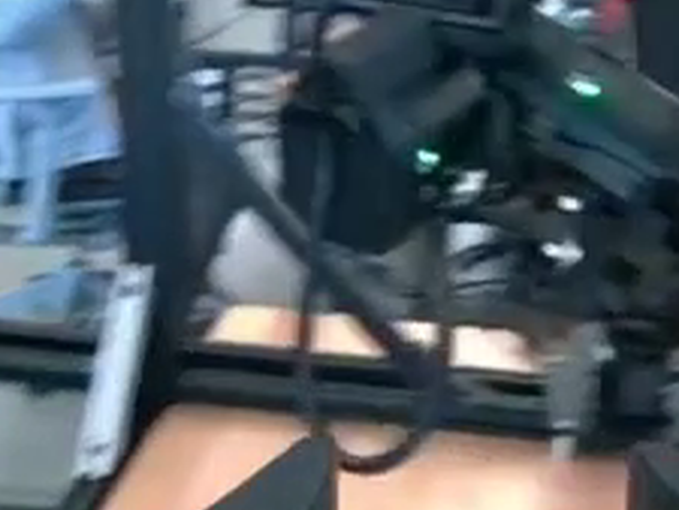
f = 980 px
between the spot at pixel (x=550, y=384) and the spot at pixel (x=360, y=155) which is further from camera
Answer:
spot at pixel (x=550, y=384)
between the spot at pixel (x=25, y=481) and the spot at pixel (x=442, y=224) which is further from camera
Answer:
spot at pixel (x=25, y=481)
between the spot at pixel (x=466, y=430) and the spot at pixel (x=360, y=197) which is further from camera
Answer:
spot at pixel (x=466, y=430)
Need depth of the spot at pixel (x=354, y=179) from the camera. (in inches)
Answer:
14.3
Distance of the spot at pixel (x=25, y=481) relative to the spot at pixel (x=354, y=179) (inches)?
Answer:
75.0
